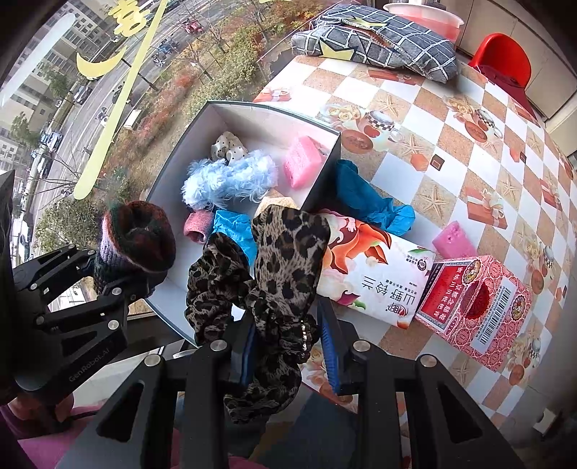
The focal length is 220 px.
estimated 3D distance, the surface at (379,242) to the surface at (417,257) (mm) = 46
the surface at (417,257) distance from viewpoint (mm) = 213
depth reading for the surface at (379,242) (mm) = 223
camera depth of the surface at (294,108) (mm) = 333
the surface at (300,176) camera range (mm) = 274
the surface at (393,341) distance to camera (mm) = 264
